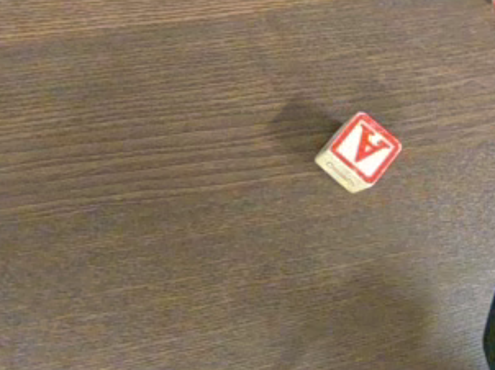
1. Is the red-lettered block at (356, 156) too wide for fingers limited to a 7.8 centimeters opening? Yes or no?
No
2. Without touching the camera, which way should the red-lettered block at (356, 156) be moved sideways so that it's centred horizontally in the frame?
Left
